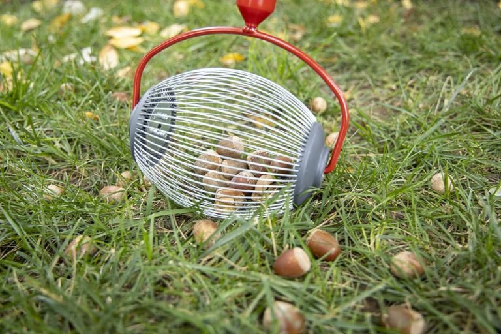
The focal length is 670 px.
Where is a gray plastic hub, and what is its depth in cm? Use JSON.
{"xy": [311, 164], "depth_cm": 49.4}
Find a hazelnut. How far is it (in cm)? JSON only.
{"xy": [292, 263], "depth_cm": 47.3}
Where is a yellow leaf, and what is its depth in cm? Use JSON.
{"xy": [123, 32], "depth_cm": 78.2}
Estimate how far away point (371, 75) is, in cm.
72.8
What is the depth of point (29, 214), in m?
0.539
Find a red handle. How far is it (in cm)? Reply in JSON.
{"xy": [267, 39], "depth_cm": 49.6}
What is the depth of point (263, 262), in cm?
49.1
